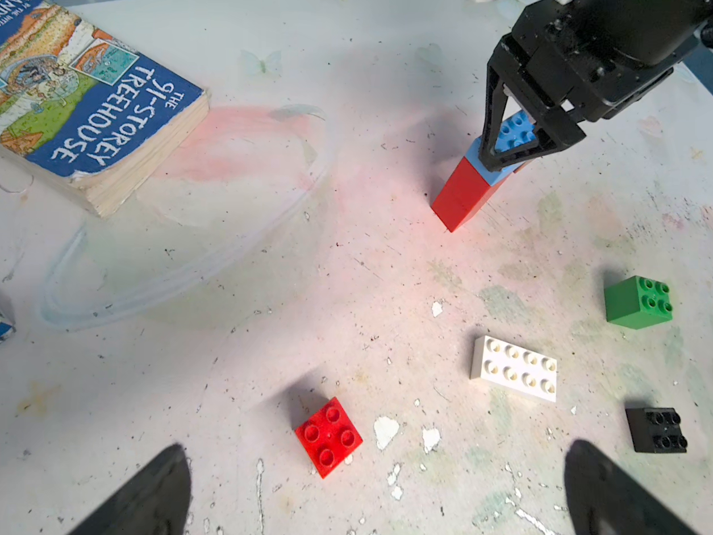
If the picture were mirrored top-to-bottom, would the loose red brick at (329, 435) then sit nearer the top edge than the light blue oblong lego brick at (513, 134)?
yes

If the photo were rotated 180 degrees, would the loose red brick at (329, 435) be to the left or right of the light blue oblong lego brick at (513, 134)?
right

True or false: from the camera, it is false that the light blue oblong lego brick at (513, 134) is right of the loose red brick at (329, 435)?
false

